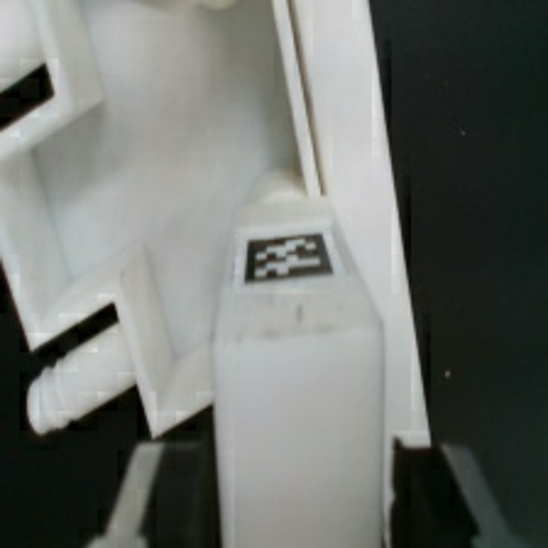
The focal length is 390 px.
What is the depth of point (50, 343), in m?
0.162
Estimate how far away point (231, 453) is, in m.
0.071
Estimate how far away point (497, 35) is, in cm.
14.6
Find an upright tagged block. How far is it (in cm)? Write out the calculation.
Pixel: (299, 380)
Edges: (216, 365), (382, 365)
Size in the image = 382 - 216 = 166 px
Physical size ~ 3.0 cm
Distance = focal length * physical size / size in the image = 390 * 3.0 / 166 = 7.0 cm
